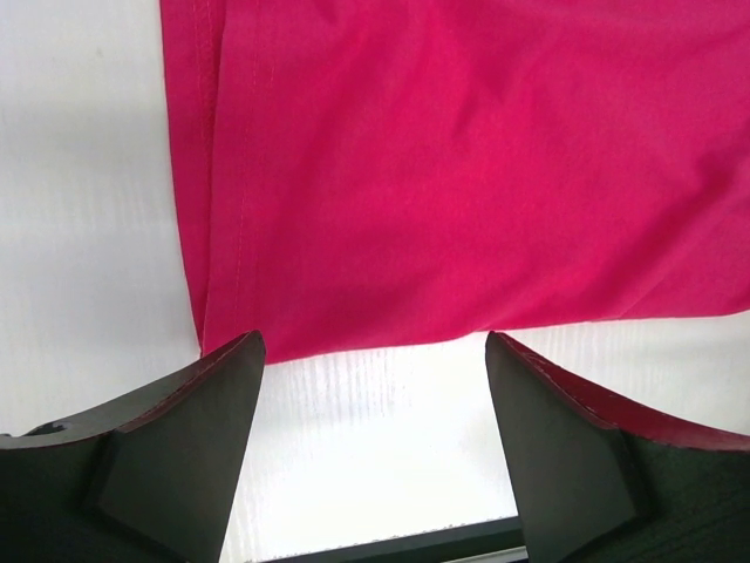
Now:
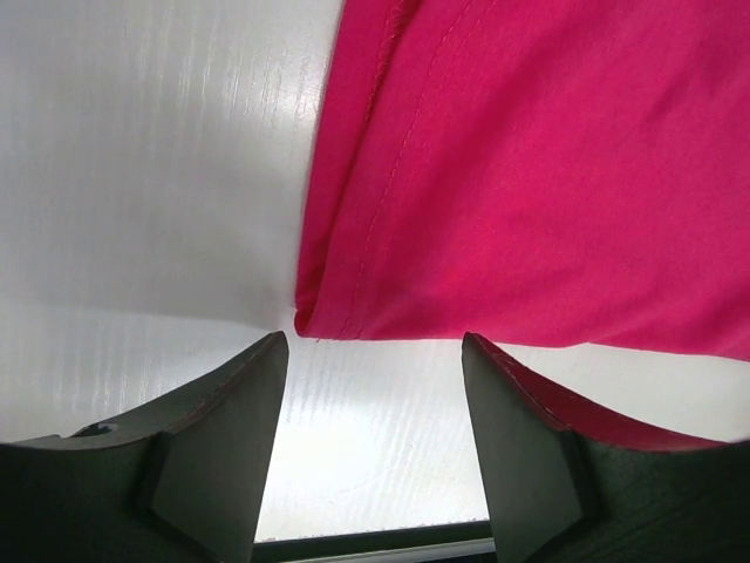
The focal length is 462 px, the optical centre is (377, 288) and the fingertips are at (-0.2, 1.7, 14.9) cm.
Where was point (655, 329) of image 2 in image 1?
[551, 302]
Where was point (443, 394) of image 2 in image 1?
[372, 409]
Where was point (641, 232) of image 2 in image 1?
[495, 223]
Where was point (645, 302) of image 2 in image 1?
[525, 281]
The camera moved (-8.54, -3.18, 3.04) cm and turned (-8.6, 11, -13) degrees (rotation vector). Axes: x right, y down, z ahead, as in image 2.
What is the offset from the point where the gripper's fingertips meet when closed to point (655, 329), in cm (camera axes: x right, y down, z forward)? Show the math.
Same point in image 1: (551, 302)
Lens distortion: small
Corrected for the turn = (551, 302) rotated by (8.6, -11, 13) degrees = (457, 261)
Disparity in x = 457 − 655 = -198 px
Pixels from centre = 457 − 377 = 80 px
Depth = (focal length × move right − pixels from centre × move ahead) / disparity = (462 × (-8.54) − 80 × 3.04) / (-198) = (-3945.48 − 243.2) / (-198) = -4188.68 / (-198) = 21.2 cm
Right of the camera = (x − centre x) × depth / focal length = (655 − 377) × 21.2 / 462 = 12.8 cm
Down from the camera = (y − centre y) × depth / focal length = (329 − 288) × 21.2 / 462 = 1.9 cm
Offset = (right, down, depth) − fingertips = (12.8, 1.9, 21.2) − (-0.2, 1.7, 14.9) = (13.0, 0.2, 6.3) cm
Between the fingers? no
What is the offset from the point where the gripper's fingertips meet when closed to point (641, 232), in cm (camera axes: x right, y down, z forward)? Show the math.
Same point in image 1: (495, 223)
Lens distortion: small
Corrected for the turn = (495, 223) rotated by (8.6, -11, 13) degrees = (426, 173)
Disparity in x = 426 − 641 = -215 px
Pixels from centre = 426 − 377 = 49 px
Depth = (focal length × move right − pixels from centre × move ahead) / disparity = (462 × (-8.54) − 49 × 3.04) / (-215) = (-3945.48 − 148.96) / (-215) = -4094.44 / (-215) = 19.0 cm
Right of the camera = (x − centre x) × depth / focal length = (641 − 377) × 19.0 / 462 = 10.9 cm
Down from the camera = (y − centre y) × depth / focal length = (232 − 288) × 19.0 / 462 = -2.3 cm
Offset = (right, down, depth) − fingertips = (10.9, -2.3, 19.0) − (-0.2, 1.7, 14.9) = (11.1, -4.0, 4.1) cm
Between the fingers? no
